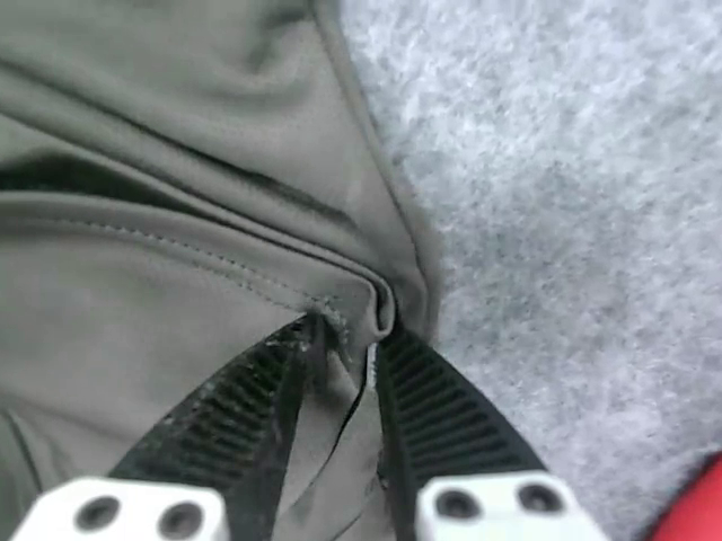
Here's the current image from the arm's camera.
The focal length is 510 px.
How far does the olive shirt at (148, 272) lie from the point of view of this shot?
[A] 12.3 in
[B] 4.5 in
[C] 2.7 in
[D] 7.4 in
[B] 4.5 in
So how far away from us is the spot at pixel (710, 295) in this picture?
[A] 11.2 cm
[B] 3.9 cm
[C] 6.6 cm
[A] 11.2 cm
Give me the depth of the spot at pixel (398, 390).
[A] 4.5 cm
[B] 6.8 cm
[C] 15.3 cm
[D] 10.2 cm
[D] 10.2 cm
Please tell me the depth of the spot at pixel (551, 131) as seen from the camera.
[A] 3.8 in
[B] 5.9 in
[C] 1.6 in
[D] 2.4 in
[A] 3.8 in
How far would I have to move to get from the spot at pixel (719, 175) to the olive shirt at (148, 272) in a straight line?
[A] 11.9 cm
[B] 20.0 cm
[A] 11.9 cm
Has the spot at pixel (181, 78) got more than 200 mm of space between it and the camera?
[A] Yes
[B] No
[B] No
